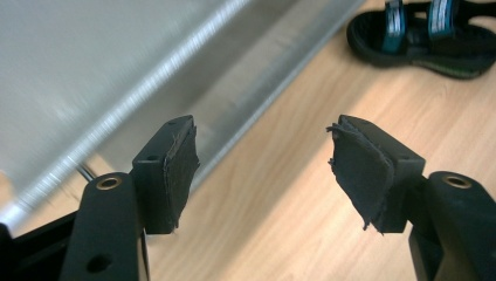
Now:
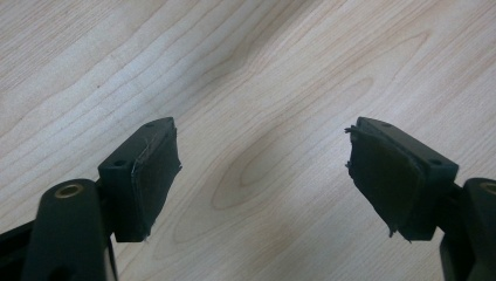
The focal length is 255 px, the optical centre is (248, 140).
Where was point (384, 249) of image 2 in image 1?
out of view
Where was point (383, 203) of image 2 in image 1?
on the gripper
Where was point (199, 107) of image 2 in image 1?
out of view
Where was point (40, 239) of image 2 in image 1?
on the gripper
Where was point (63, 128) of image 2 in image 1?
out of view
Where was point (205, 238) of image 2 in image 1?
out of view
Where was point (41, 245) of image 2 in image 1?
on the gripper
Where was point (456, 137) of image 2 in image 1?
out of view
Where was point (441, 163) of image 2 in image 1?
on the gripper
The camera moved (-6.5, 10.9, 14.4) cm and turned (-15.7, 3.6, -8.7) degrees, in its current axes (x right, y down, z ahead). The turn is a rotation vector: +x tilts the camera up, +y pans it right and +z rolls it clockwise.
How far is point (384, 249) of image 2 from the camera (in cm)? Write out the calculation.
In image 1: out of view, so can't triangulate
Depth by eye ≈ 15.4 cm
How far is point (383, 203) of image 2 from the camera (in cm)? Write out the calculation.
In image 1: it moves with the camera, so can't triangulate
Depth by eye ≈ 8.5 cm
